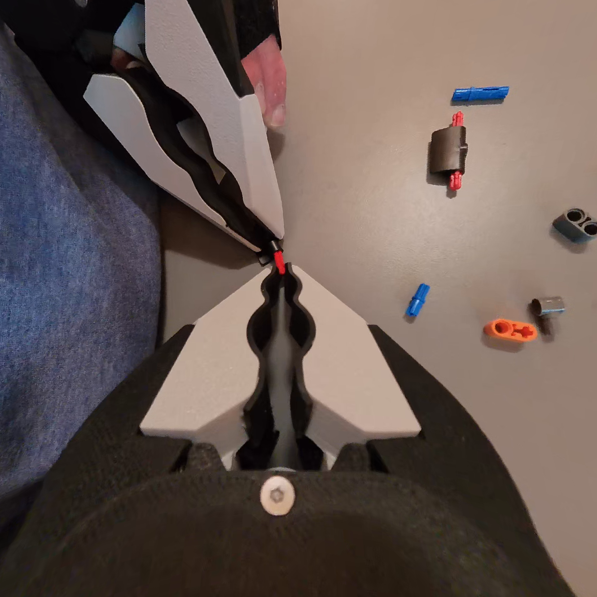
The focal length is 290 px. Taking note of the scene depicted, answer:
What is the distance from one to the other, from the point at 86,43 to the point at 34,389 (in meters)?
0.14

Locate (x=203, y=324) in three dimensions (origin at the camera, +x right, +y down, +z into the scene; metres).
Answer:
(-0.031, 0.009, 0.092)

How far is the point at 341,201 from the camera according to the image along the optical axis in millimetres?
158

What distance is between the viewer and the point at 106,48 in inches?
4.50

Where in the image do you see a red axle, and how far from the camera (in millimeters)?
(456, 181), 142 millimeters

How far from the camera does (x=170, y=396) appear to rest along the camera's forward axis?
6.9cm

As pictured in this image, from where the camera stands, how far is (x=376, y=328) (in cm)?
9.5

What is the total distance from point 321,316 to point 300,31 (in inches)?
7.88

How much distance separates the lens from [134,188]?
158 mm

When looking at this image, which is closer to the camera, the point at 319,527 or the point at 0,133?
the point at 319,527

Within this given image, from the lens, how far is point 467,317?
135 mm

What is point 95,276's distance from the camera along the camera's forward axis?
0.12 m

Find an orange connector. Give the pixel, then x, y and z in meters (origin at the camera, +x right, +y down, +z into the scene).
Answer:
(510,330), at (0.085, 0.013, 0.124)

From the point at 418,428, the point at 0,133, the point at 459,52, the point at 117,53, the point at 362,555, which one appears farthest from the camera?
the point at 459,52

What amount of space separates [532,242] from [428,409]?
0.11 meters

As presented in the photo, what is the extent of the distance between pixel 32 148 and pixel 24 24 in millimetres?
48

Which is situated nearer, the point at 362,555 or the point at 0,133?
the point at 362,555

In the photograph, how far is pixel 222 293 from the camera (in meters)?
0.16

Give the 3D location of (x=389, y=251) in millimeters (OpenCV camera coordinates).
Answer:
(44, -23, 148)
